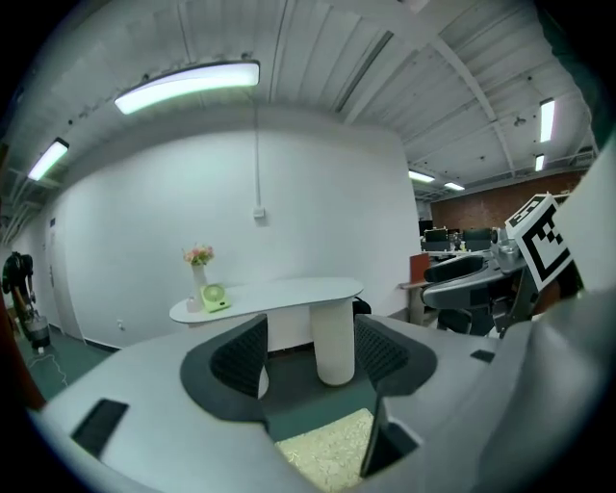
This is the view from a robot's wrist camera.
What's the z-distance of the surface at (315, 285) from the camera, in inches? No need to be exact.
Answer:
38 in
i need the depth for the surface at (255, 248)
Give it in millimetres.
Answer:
1140 mm
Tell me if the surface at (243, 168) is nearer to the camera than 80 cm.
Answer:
No
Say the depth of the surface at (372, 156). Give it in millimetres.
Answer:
1514 mm
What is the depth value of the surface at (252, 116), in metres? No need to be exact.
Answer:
1.13 m
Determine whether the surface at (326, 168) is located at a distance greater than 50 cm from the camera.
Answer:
Yes
